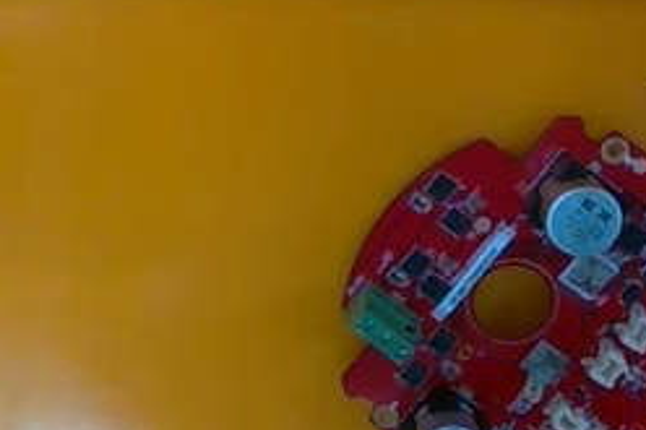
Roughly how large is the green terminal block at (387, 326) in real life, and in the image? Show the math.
Actual size ≈ 1.8 cm
Opposite edges: (352, 300), (414, 347)
Size in pixels = √((414 - 352)² + (347 - 300)²) = 78 px
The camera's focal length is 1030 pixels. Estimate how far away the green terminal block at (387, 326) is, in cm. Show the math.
Depth = focal length × actual size / size in pixels = 1030 × 1.8 / 78 = 23.8 cm
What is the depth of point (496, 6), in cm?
22.5
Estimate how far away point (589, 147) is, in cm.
23.1
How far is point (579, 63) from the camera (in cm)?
23.0
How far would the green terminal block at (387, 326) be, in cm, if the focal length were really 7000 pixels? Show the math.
Depth = focal length × actual size / size in pixels = 7000 × 1.8 / 78 = 161.5 cm
